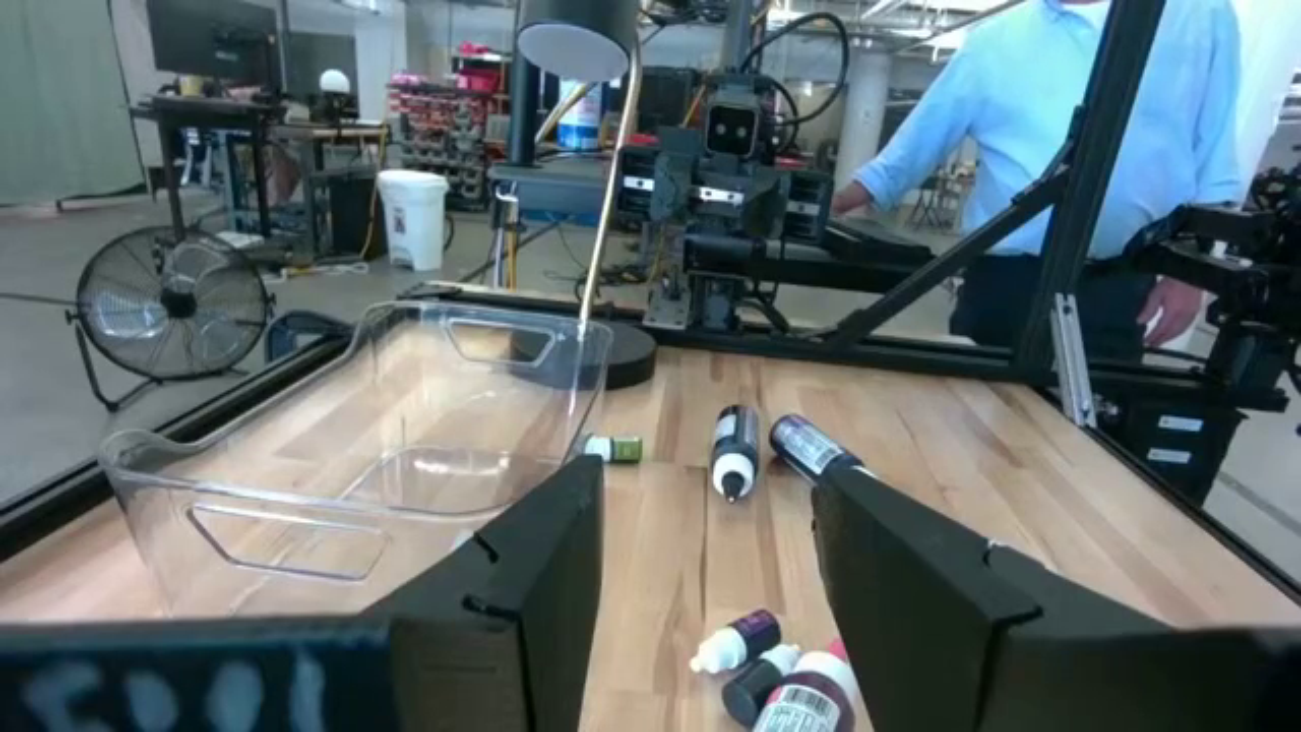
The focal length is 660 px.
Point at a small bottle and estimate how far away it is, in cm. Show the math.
Position in the image: (747, 637)
Opposite edges: (692, 666), (777, 622)
Size in the image = sqrt((777 - 692)^2 + (666 - 622)^2) = 96 px
Physical size: about 4.7 cm
Distance = focal length * physical size / size in the image = 660 * 4.7 / 96 = 32.3 cm
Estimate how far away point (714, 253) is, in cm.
75.1
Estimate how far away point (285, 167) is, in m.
3.583
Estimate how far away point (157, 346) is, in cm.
213.3
